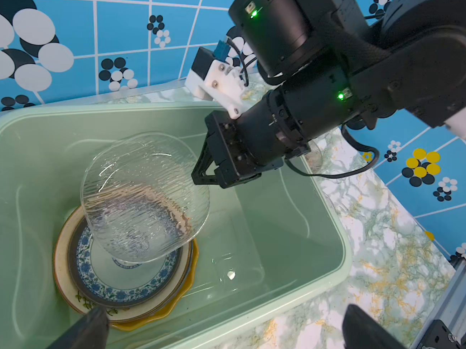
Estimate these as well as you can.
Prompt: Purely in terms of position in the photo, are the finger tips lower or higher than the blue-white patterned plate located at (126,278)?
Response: lower

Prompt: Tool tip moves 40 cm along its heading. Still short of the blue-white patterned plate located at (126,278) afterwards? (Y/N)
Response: N

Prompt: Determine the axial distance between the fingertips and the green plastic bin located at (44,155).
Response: 20 cm

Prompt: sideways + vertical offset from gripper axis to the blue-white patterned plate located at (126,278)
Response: left 14 cm; down 18 cm

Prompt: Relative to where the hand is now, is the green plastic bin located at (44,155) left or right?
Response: left

